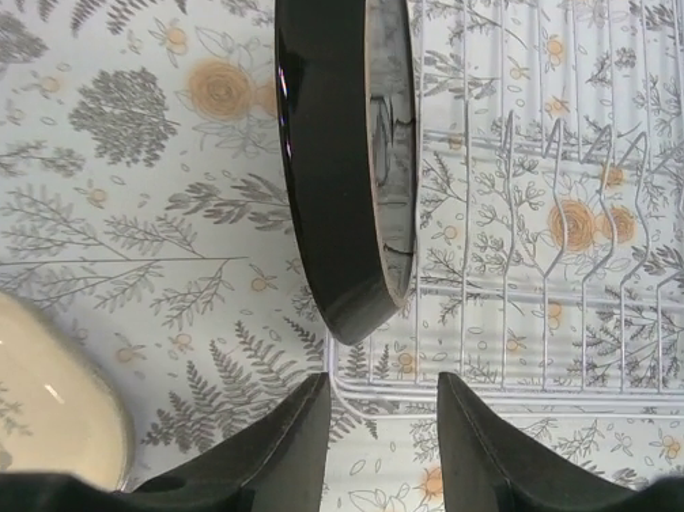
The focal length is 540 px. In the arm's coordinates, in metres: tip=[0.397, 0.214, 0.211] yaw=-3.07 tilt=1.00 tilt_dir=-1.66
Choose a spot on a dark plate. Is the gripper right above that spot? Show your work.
Dark plate: at (343, 49)
Spot straight below the gripper: (312, 380)
Error right in the image ≈ -0.012 m, after correcting for the viewing angle (in raw pixels, the point is right of the landing spot)
Error up in the image ≈ 0.101 m
Image right, in the arm's axes = (cos(yaw), sin(yaw)) = (cos(-3.07), sin(-3.07)) = (-0.997, -0.072)
Image up, in the arm's axes = (-sin(yaw), cos(yaw)) = (0.072, -0.997)
Move = error right × image right + error up × image up = -0.012 × (-0.997, -0.072) + 0.101 × (0.072, -0.997) = (0.019, -0.100) m
Target = tip + move = (0.397, 0.214) + (0.019, -0.100) = (0.416, 0.114) m
Distance to move = √(0.019² + (-0.100)²) = 0.102 m
Lined up (within 0.02 m)? 0.102 ≥ 0.02, so no
